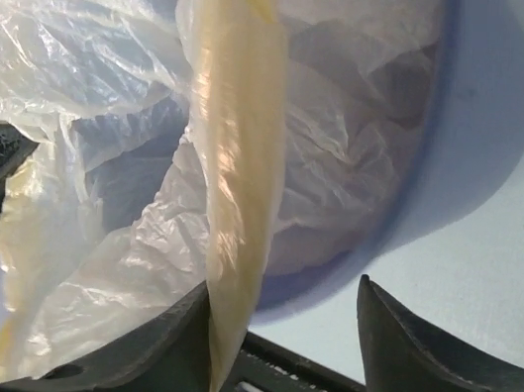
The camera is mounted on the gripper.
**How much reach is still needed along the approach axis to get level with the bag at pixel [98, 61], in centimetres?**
13.3 cm ahead.

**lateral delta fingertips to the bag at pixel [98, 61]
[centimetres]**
10.1 cm left, approximately.

